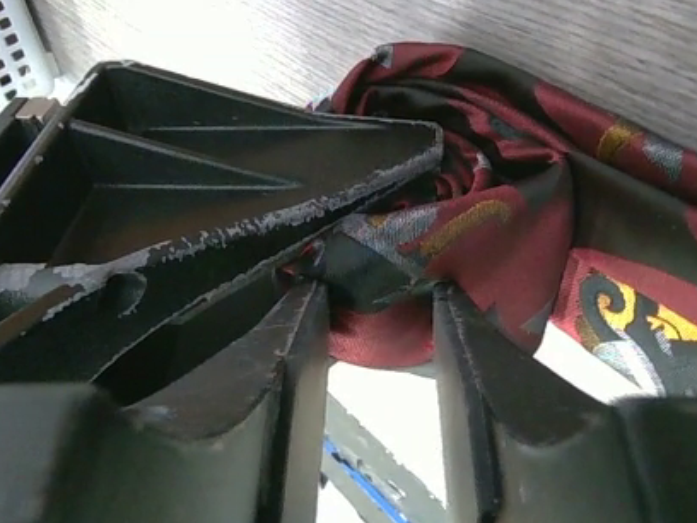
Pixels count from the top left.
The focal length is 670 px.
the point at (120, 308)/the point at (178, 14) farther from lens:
point at (178, 14)
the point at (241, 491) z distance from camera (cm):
6.7
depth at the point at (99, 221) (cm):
14.1
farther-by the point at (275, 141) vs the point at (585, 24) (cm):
3.1
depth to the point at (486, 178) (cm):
14.2
